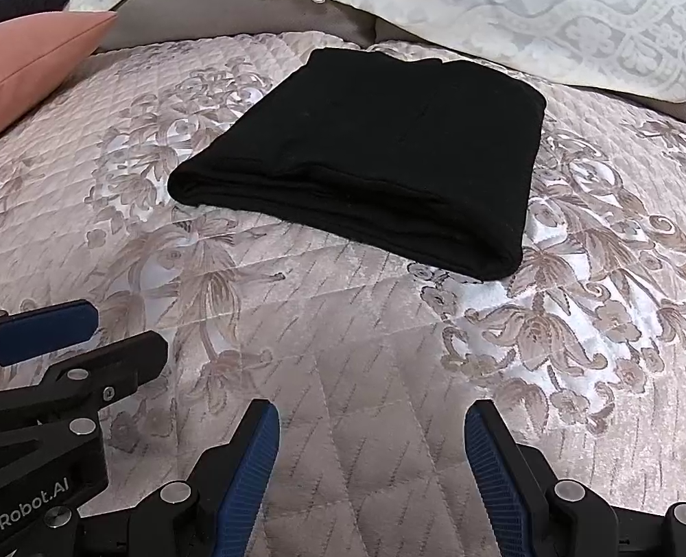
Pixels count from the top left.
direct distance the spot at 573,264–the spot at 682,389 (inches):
3.2
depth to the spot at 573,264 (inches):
7.2
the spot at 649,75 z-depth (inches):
11.8
